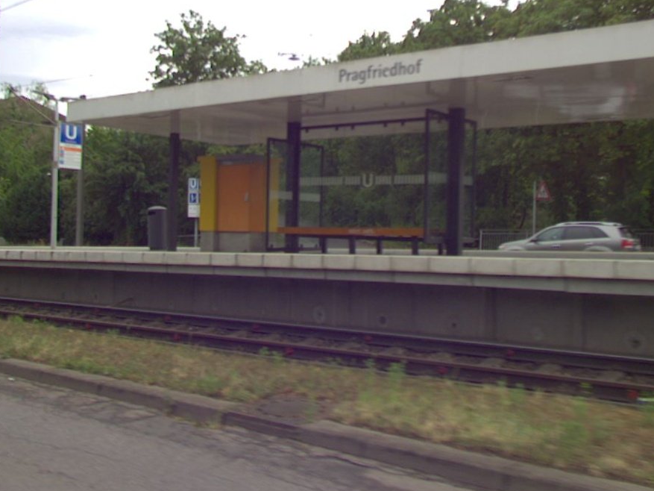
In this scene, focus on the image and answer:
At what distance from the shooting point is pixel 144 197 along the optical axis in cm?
4358

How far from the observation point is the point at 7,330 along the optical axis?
33.0 feet

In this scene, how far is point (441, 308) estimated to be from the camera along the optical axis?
418 inches

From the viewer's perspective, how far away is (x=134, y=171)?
145 feet

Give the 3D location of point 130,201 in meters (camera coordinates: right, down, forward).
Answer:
(-11.66, -2.50, 43.46)

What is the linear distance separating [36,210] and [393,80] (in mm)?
44993

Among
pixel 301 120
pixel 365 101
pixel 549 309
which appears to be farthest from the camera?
pixel 301 120

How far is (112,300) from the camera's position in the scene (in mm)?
15159

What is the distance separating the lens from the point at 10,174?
68.3m

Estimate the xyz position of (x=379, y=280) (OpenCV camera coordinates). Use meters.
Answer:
(0.73, 0.48, 10.49)

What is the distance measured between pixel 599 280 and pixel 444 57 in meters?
3.57

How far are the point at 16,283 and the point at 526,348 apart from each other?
41.0 ft

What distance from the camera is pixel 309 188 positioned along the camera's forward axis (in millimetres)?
14655

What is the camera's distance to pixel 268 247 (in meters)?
14.3

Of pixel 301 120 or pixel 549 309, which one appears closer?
pixel 549 309

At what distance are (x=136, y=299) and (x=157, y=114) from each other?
361 centimetres

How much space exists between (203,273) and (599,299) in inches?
251

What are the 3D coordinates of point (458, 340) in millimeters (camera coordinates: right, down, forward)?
(1796, 1263, 10407)

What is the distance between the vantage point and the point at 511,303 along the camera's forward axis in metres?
9.97

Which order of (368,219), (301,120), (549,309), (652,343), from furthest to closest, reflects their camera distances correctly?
(368,219)
(301,120)
(549,309)
(652,343)

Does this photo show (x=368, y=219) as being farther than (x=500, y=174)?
Yes

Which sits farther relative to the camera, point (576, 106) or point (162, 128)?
point (162, 128)

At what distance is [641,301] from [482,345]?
6.70ft
